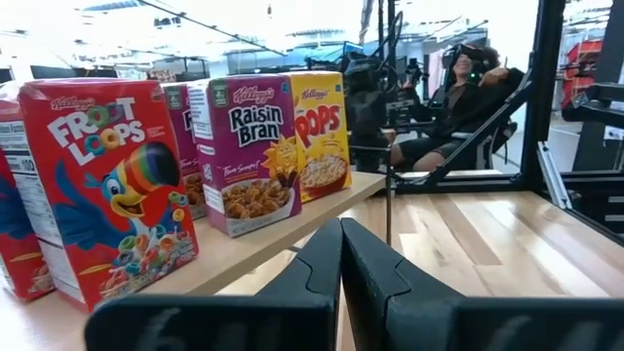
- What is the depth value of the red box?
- Estimated at 17.2 centimetres.
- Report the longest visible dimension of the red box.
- I'd put the red box at 12.1 centimetres.
